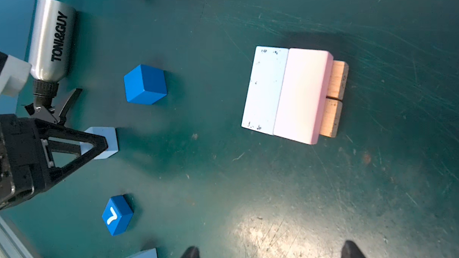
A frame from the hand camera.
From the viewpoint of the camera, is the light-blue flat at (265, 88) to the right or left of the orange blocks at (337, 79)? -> left
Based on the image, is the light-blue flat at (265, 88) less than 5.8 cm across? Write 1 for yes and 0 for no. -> 1
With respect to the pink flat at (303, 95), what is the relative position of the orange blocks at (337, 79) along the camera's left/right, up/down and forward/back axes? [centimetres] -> 2.5 cm to the right, 1.1 cm up, 0.3 cm forward
